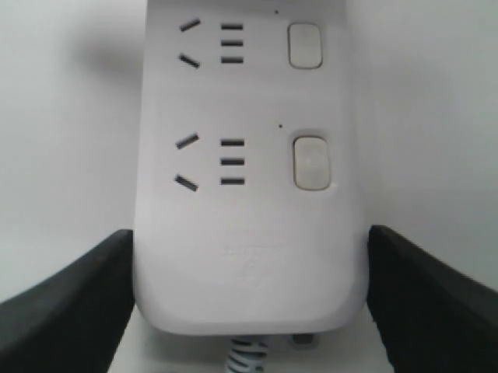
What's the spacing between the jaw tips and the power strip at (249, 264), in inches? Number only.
0.8
